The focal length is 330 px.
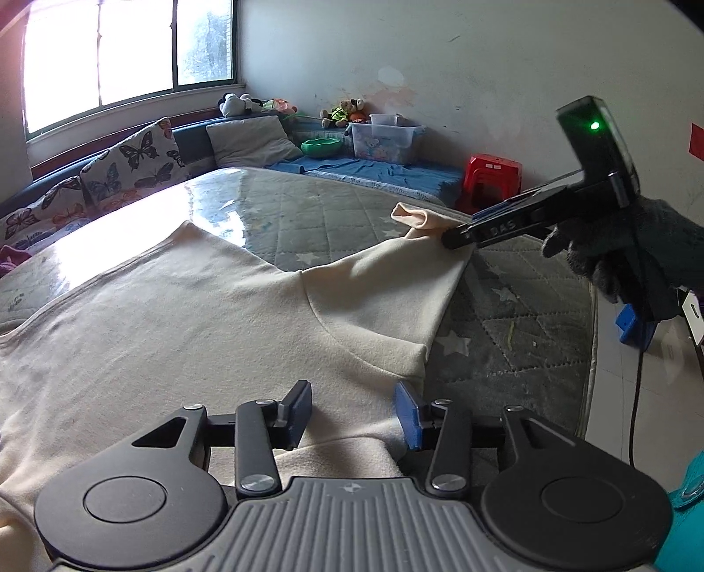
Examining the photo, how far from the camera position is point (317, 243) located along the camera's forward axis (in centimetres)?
30.9

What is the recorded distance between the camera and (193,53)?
75.79 inches

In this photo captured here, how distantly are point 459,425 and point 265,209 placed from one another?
372 mm

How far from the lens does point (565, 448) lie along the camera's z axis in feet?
0.206

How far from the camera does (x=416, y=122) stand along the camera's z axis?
184.0 centimetres

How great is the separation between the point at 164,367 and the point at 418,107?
7.048ft

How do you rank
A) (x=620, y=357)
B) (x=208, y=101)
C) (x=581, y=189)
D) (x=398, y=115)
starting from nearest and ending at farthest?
(x=581, y=189) → (x=620, y=357) → (x=398, y=115) → (x=208, y=101)

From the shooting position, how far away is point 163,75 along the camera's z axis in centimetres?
183.1

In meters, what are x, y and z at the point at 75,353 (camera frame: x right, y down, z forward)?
(-0.207, 0.032, 0.174)

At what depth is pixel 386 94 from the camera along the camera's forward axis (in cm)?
183.3

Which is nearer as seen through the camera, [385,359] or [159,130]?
[385,359]

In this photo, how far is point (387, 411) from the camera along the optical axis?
0.157m

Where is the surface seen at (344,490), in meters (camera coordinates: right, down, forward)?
(-0.002, 0.037, 0.060)

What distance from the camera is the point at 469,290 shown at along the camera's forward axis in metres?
0.248

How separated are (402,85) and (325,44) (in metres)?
0.731

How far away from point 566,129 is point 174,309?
303 mm

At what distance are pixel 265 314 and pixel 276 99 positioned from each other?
8.739ft

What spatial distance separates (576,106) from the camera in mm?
144

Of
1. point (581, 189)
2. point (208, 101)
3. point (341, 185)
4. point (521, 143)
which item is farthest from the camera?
point (208, 101)

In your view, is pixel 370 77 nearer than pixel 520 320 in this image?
No

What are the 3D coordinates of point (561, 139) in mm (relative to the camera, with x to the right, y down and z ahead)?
(1166, -962, 1375)

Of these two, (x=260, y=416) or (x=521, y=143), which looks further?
(x=521, y=143)

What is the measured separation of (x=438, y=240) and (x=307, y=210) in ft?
0.596
